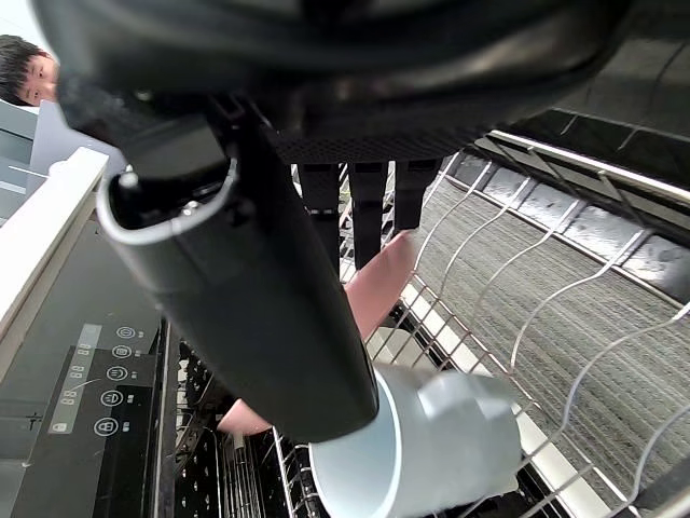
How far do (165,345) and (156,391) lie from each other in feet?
0.185

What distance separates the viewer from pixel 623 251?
21.3 centimetres

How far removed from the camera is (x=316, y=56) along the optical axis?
1.73 inches

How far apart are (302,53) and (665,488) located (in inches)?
10.29

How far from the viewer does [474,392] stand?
0.159 meters

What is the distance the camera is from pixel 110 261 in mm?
386

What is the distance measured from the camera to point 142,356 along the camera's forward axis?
31.4cm

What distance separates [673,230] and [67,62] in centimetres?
27.5

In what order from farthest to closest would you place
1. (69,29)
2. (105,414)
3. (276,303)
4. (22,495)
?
(105,414), (22,495), (276,303), (69,29)

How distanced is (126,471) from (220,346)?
0.257m

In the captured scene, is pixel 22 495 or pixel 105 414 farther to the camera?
pixel 105 414

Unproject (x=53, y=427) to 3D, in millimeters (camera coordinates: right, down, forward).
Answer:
(-211, 115, 225)

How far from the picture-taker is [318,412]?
0.076 m

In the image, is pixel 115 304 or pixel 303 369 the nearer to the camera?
pixel 303 369

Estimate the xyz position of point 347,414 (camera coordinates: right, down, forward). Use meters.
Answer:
(-0.001, 0.037, 0.080)

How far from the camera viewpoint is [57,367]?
259 mm

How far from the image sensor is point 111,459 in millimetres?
233

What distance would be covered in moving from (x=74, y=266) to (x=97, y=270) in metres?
0.021

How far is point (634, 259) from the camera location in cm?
20.9

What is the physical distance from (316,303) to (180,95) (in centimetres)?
4.1

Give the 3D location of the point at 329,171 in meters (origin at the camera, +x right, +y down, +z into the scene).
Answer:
(-0.008, -0.033, 0.114)

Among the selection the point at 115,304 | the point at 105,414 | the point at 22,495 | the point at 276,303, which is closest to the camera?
the point at 276,303

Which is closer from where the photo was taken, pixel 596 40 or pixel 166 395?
pixel 596 40
